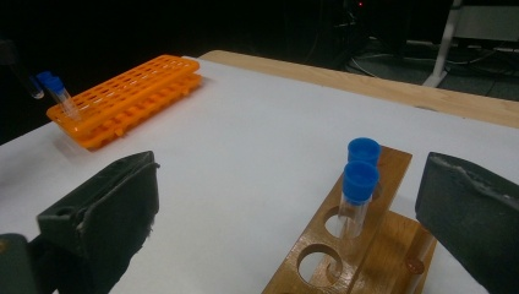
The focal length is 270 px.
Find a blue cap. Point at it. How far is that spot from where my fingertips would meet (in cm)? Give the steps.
Where the fingertips would meet: pixel (280, 162), depth ≈ 11.2 cm
Blue cap: pixel (361, 173), depth ≈ 13.1 cm
Forward = object depth − fingertip depth = 13.1 − 11.2 = 1.9 cm
Right of the fingertips ≈ 4.2 cm
Down from the fingertips ≈ 0.7 cm
Straight-line distance = √(forward² + right² + down²) = √(1.9² + 4.2² + 0.7²) = 4.7 cm
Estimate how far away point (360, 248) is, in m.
0.140
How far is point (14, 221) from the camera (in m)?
0.317
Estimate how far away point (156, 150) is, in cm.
38.3
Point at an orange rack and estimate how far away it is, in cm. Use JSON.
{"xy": [115, 105], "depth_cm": 40.8}
